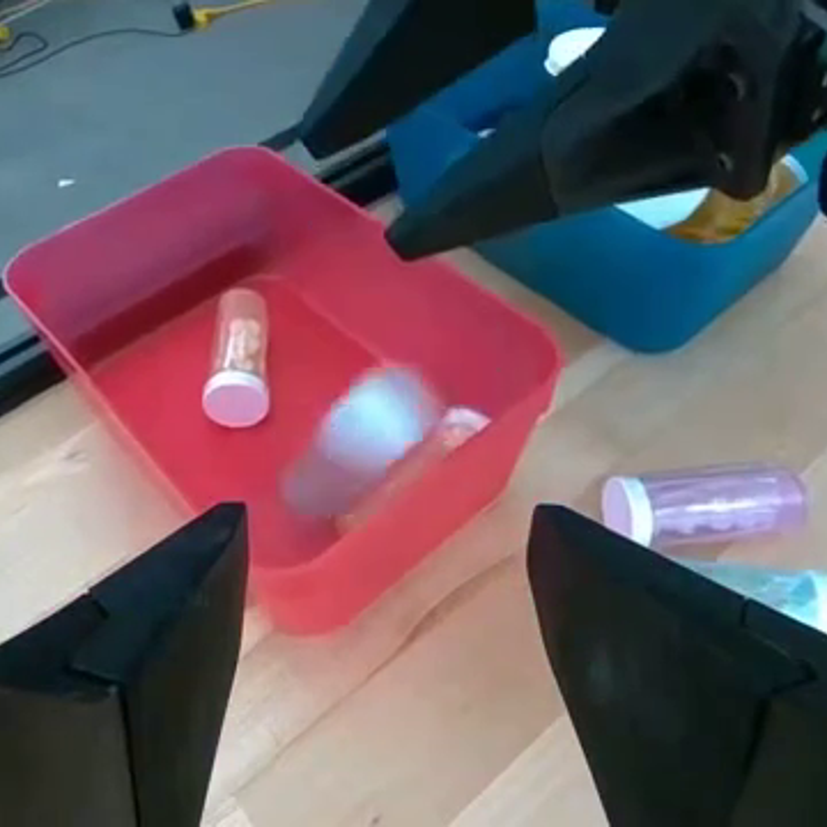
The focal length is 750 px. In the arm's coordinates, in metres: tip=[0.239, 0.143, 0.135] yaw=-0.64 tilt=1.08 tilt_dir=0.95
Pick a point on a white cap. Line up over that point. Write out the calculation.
White cap: at (237, 393)
Where the gripper would land: (372, 819)
Offset right in the image ≈ -0.047 m
Offset up in the image ≈ 0.149 m
Image right, in the arm's axes = (cos(yaw), sin(yaw)) = (cos(-0.64), sin(-0.64)) = (0.802, -0.597)
Image up, in the arm's axes = (-sin(yaw), cos(yaw)) = (0.597, 0.802)
Move = offset right × image right + offset up × image up = -0.047 × (0.802, -0.597) + 0.149 × (0.597, 0.802) = (0.051, 0.148) m
New position = tip + move = (0.239, 0.143) + (0.051, 0.148) = (0.290, 0.291) m
Length of the move = √(0.051² + 0.148²) = 0.157 m
Lined up already (within 0.02 m)? 0.157 ≥ 0.02, so no
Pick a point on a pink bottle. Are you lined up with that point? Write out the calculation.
Pink bottle: at (717, 504)
Where the gripper would land: (372, 819)
Offset right in the image ≈ 0.120 m
Offset up in the image ≈ 0.087 m
Image right, in the arm's axes = (cos(yaw), sin(yaw)) = (cos(-0.64), sin(-0.64)) = (0.802, -0.597)
Image up, in the arm's axes = (-sin(yaw), cos(yaw)) = (0.597, 0.802)
Move = offset right × image right + offset up × image up = 0.120 × (0.802, -0.597) + 0.087 × (0.597, 0.802) = (0.148, -0.002) m
New position = tip + move = (0.239, 0.143) + (0.148, -0.002) = (0.387, 0.141) m
Length of the move = √(0.148² + (-0.002)²) = 0.148 m
Lined up (within 0.02 m)? 0.148 ≥ 0.02, so no
